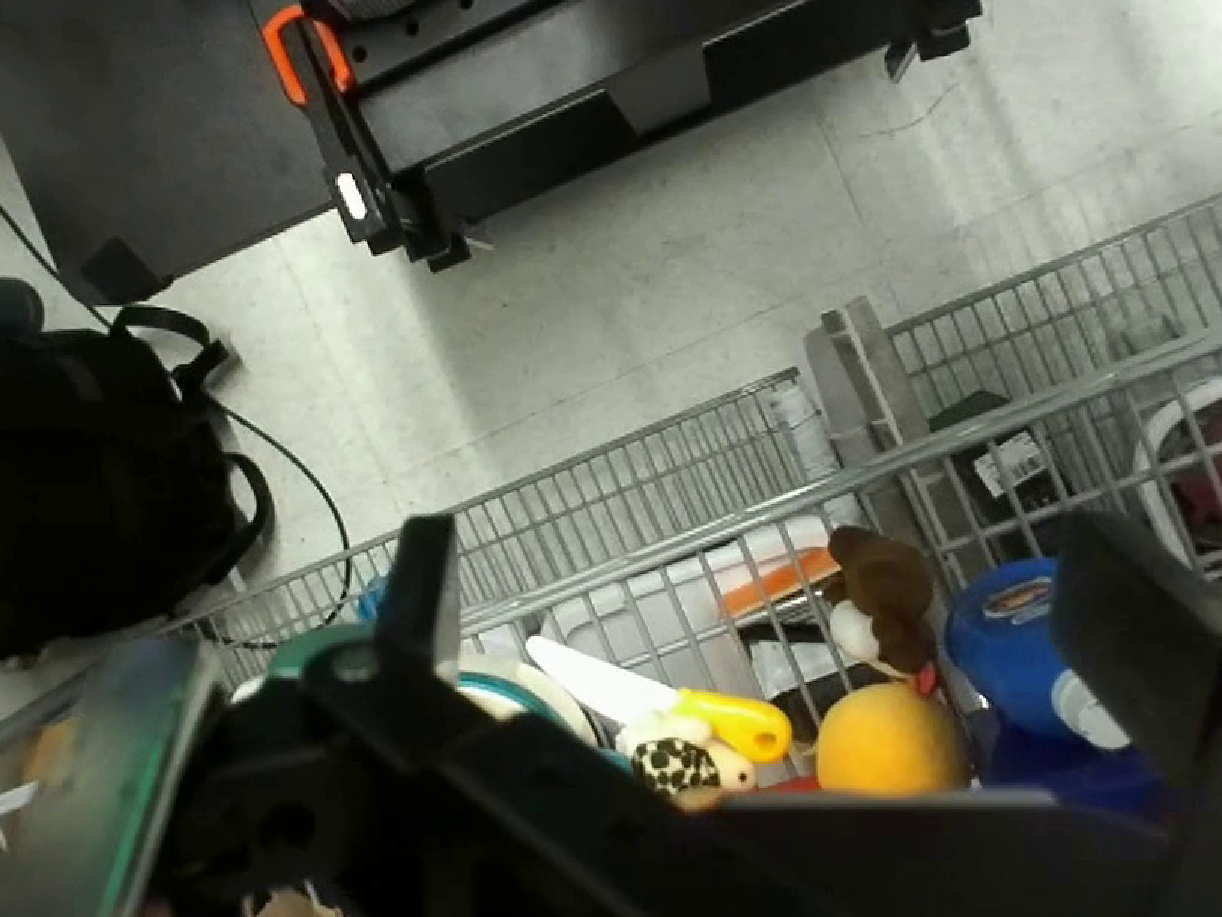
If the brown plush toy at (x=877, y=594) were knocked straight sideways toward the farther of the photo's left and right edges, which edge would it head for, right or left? left
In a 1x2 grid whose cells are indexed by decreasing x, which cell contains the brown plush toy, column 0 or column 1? column 0
